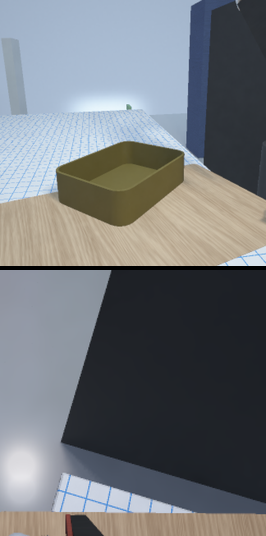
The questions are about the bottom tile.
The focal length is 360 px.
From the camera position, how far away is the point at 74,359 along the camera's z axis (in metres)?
1.334

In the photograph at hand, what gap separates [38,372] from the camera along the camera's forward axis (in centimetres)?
127.2

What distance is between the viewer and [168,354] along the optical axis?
658 mm

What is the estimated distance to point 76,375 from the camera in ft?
4.293

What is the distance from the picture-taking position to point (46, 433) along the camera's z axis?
3.899 ft

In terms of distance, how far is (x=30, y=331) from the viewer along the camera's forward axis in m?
1.332

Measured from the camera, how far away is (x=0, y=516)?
0.338 meters

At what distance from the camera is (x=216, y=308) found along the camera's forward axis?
1.786 feet

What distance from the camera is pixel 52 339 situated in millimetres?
1344
